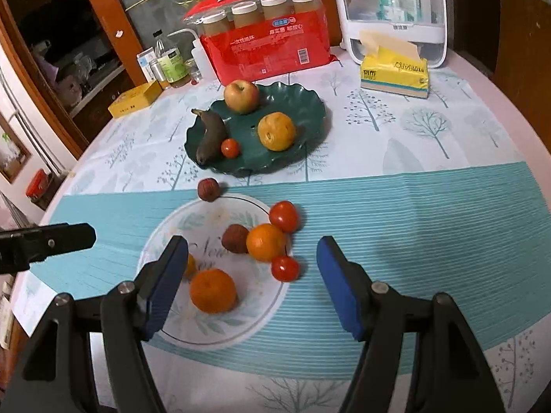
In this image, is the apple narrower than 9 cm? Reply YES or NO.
YES
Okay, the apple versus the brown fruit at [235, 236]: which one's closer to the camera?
brown fruit
